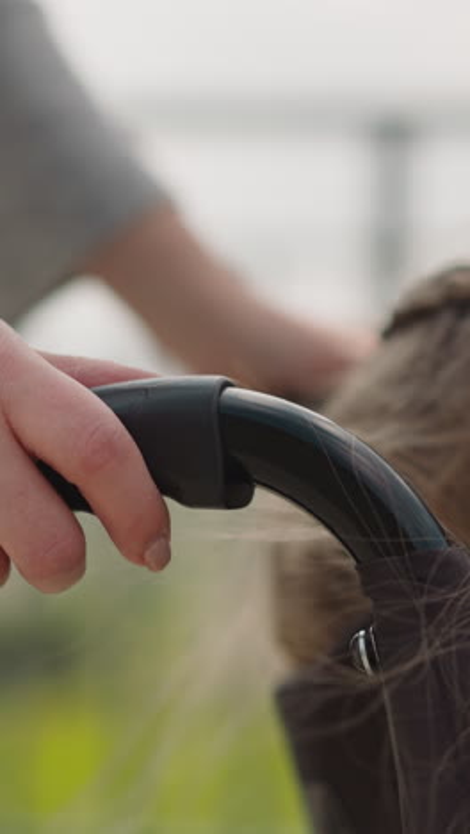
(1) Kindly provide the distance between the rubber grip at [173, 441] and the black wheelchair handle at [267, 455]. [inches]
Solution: 0.9
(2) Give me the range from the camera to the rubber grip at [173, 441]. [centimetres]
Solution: 55.9
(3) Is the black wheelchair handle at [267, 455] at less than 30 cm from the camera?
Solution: No.
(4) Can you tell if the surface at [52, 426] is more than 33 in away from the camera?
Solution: No.
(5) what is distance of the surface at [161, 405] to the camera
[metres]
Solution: 0.561
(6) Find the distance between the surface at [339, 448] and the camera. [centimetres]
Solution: 55.6
